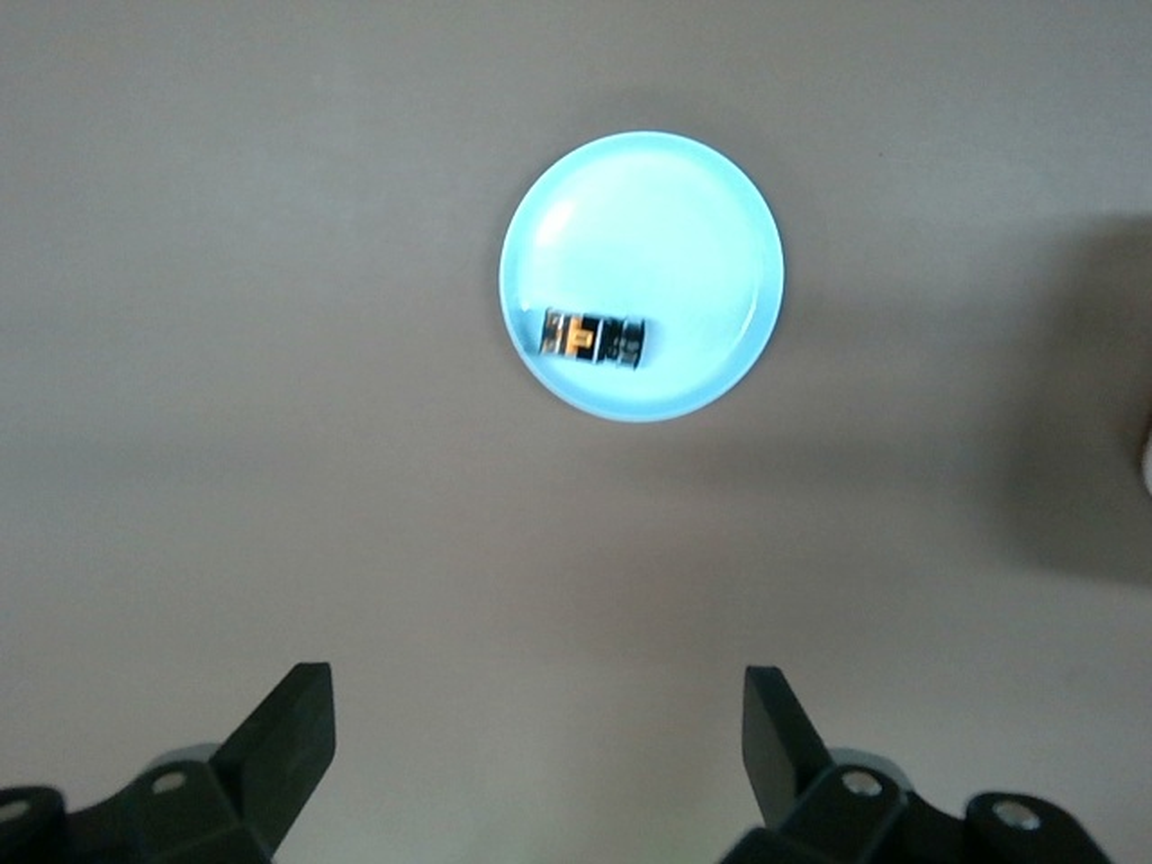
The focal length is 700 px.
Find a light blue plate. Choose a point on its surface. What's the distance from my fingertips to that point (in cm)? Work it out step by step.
Where the fingertips would meet: at (538, 703), depth ≈ 16.4 cm
Light blue plate: at (645, 225), depth ≈ 45.9 cm
Forward = object depth - fingertip depth = 45.9 - 16.4 = 29.5 cm
Right of the fingertips ≈ 5.2 cm
Down from the fingertips ≈ -20.3 cm
Straight-line distance = √(forward² + right² + down²) = √(29.5² + 5.2² + (-20.3)²) = 36.2 cm
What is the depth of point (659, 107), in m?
0.447
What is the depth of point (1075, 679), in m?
0.537
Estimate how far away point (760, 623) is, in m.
0.537
